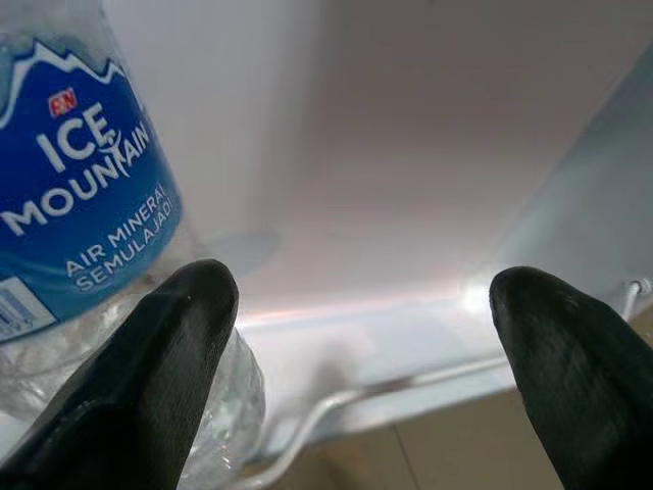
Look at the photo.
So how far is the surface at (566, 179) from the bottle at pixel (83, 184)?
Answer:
They're about 22.0 cm apart.
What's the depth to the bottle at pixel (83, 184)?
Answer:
Around 7.2 cm.
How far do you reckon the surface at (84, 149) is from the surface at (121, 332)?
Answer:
3.2 cm or so.
